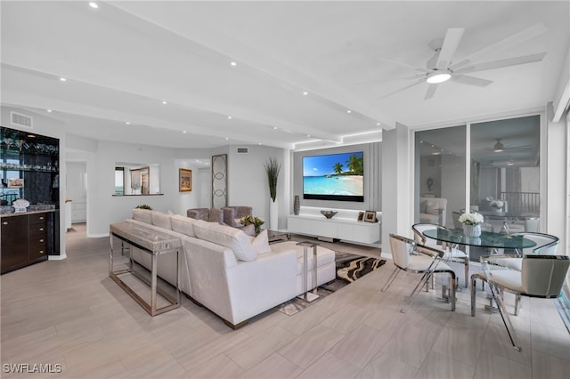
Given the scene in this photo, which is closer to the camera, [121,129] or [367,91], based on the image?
[367,91]

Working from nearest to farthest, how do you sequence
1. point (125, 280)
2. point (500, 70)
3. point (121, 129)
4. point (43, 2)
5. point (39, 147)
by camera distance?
point (43, 2), point (500, 70), point (125, 280), point (39, 147), point (121, 129)

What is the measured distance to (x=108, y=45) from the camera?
251 cm

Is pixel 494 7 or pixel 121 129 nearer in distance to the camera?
pixel 494 7

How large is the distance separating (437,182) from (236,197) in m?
5.13

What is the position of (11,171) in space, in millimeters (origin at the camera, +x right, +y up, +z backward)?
(-4646, 310, -4594)

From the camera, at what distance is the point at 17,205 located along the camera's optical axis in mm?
4477

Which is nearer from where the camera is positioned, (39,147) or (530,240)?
(530,240)

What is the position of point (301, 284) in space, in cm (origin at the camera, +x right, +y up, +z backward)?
(21, -119, -339)

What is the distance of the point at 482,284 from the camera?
12.7ft

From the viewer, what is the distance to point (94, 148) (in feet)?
23.8

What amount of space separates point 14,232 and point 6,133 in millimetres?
1614

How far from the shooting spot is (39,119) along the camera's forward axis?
4.70 metres

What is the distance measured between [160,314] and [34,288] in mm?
2121

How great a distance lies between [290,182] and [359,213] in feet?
8.32

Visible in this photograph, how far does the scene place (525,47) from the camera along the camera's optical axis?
2.47 m

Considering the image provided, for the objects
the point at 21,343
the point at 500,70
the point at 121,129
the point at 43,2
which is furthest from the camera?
the point at 121,129

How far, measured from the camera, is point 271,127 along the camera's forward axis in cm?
554

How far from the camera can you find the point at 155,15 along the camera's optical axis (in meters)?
1.96

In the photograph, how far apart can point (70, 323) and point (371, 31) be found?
13.0ft

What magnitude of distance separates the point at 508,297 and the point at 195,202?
9.28m

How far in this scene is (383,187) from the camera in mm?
5469

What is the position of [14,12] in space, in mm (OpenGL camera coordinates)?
(-2061, 1348, -2064)
